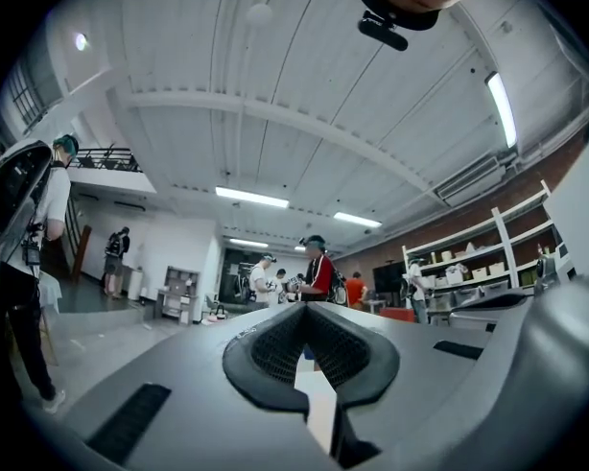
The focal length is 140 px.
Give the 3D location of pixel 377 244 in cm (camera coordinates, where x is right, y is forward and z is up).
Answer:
(277.8, 446.2, -30.3)

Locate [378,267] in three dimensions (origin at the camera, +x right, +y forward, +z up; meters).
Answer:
(2.705, 4.252, -1.044)

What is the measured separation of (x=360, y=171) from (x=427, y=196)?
5.935 ft

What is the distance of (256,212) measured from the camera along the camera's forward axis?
3790 mm

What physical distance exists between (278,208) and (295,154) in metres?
1.65

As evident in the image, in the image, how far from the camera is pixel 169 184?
8.897 feet

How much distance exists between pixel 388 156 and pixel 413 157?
0.49 m

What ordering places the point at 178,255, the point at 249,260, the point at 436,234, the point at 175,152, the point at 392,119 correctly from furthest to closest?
the point at 249,260
the point at 178,255
the point at 436,234
the point at 175,152
the point at 392,119

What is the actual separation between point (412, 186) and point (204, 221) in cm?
545.5

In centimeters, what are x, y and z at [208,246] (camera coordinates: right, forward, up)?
(-252.2, 396.6, -31.9)

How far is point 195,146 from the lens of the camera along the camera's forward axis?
1867mm

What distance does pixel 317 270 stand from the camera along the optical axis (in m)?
1.38

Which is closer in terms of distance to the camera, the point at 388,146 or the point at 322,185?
the point at 388,146

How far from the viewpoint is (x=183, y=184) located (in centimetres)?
273.8

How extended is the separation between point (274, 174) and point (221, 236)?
11.298ft

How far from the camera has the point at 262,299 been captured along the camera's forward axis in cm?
218.6

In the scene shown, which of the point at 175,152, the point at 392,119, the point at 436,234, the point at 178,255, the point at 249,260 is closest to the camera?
the point at 392,119

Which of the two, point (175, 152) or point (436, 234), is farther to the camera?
point (436, 234)

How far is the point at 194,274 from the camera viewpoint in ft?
11.66

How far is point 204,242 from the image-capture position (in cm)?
395.4

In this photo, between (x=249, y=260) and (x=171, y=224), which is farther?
(x=249, y=260)

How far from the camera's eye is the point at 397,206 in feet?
9.76

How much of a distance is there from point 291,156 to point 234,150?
0.89m
